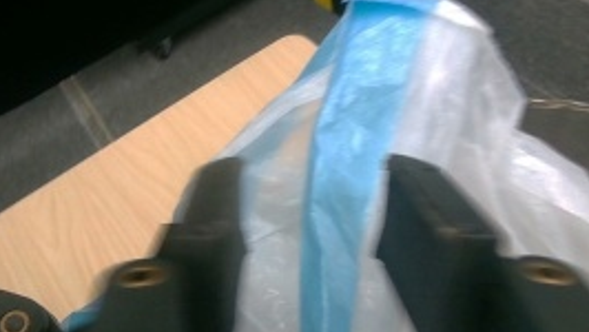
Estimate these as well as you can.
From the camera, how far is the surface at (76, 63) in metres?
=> Roughly 1.4 meters from the viewpoint.
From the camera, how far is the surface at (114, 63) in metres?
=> Its depth is about 1.5 meters.
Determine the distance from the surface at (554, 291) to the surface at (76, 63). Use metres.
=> It comes to 1.5 meters.
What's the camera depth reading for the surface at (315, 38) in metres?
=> 1.5 meters, roughly.
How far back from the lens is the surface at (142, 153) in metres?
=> About 0.5 meters from the camera.
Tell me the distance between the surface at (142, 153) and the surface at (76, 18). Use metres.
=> Looks like 0.9 meters.
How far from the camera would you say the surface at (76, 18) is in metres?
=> Roughly 1.3 meters from the viewpoint.
